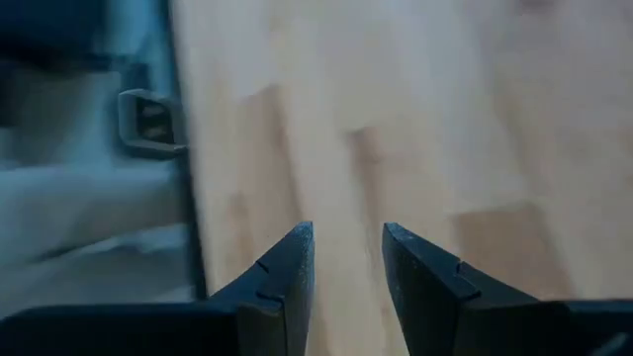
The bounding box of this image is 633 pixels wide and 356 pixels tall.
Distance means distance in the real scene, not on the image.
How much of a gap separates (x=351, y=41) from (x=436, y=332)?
187mm

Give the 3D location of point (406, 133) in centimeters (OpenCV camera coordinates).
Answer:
(4.9, -2.7, 18.6)

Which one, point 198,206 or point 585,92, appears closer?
point 585,92

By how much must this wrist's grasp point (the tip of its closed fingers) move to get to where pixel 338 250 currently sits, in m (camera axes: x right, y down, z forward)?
(0.000, 0.026, 0.091)

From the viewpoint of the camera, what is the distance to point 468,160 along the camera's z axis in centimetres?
16.9

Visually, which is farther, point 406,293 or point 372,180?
point 372,180

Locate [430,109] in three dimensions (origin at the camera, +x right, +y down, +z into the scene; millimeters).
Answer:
(62, -39, 181)

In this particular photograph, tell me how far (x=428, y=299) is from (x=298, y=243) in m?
0.04

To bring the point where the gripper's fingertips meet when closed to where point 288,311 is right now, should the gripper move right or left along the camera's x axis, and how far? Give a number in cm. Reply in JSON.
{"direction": "left", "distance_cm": 1.7}

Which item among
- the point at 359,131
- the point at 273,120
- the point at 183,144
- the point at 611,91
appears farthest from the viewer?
the point at 183,144

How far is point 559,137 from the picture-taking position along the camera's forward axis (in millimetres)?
151

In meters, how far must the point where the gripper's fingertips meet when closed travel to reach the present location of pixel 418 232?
0.08

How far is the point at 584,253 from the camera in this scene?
14.3 cm

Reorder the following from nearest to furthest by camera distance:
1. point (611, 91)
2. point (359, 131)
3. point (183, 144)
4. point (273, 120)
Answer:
point (611, 91)
point (359, 131)
point (273, 120)
point (183, 144)

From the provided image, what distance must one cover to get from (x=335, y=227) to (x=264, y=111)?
103 mm

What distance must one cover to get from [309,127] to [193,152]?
112 millimetres

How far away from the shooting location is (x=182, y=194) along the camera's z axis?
26.7 cm

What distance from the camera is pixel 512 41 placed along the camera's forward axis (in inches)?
6.45

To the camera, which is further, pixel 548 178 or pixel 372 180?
pixel 372 180

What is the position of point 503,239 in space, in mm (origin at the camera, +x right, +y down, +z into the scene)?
(91, 30, 158)

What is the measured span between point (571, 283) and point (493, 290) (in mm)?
117

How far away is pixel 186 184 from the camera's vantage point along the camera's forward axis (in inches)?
10.58

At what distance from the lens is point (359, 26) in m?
0.21

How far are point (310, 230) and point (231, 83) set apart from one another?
0.20m

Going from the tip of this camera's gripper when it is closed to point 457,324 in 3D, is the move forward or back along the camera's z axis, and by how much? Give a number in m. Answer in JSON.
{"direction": "back", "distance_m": 0.049}

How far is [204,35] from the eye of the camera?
281 millimetres

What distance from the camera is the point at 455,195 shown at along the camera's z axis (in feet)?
0.56
